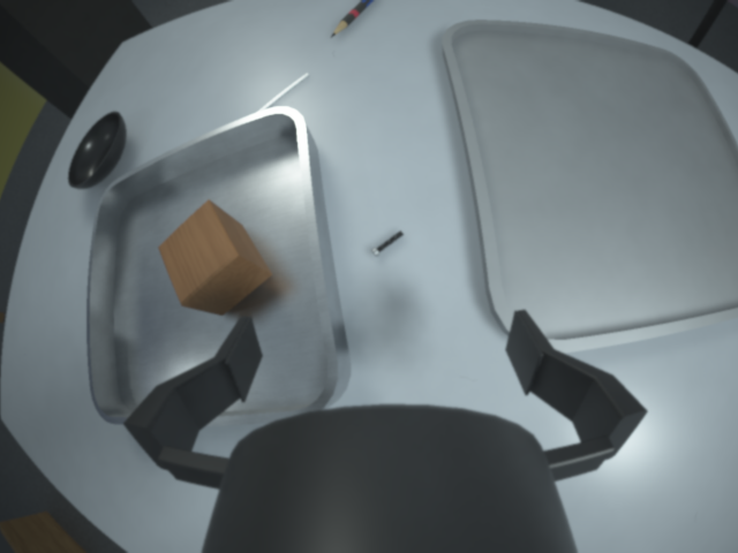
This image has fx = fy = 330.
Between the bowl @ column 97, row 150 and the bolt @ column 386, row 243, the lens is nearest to the bolt.
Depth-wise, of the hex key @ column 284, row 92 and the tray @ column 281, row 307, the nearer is the tray.
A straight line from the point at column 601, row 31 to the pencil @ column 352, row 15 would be 27.5 centimeters long.
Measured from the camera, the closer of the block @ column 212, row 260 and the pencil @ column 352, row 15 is the block.
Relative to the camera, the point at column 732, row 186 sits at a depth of 16.5 centimeters.
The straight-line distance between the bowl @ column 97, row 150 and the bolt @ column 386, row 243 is 37.7 centimeters.
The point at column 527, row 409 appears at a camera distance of 17.0 centimeters.
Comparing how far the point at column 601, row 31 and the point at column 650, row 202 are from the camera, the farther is the point at column 601, row 31.
